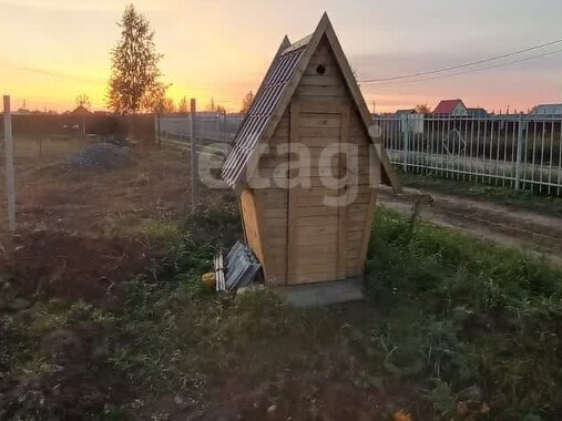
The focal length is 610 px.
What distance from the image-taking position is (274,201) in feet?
16.8

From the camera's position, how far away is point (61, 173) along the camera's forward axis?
17.0 m

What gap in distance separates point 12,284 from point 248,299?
8.46 feet

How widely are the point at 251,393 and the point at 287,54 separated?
10.9 ft

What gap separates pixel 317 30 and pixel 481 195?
28.9 ft

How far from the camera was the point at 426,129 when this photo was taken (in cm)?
1704

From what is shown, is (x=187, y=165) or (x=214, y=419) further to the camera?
(x=187, y=165)

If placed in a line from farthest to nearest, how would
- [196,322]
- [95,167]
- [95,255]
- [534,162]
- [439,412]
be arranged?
[95,167]
[534,162]
[95,255]
[196,322]
[439,412]

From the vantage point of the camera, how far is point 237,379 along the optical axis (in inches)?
156

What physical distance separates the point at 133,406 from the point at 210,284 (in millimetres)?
1834

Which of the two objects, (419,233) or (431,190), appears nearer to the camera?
(419,233)

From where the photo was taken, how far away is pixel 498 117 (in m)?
13.9

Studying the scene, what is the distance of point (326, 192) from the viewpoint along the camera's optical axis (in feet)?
17.2

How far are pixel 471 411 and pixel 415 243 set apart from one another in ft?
11.5

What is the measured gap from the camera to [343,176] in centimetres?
525

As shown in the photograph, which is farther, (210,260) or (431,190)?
(431,190)

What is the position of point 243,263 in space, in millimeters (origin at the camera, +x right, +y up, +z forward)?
(-339, -476, 5515)

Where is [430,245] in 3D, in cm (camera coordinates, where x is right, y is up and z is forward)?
(165, -39, 669)

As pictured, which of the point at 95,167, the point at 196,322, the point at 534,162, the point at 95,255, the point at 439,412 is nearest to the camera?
the point at 439,412

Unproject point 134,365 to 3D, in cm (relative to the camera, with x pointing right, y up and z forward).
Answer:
(-105, -111, 439)

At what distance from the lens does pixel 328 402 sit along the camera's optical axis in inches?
141

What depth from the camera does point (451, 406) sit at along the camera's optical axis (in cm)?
338

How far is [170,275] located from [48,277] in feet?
3.84
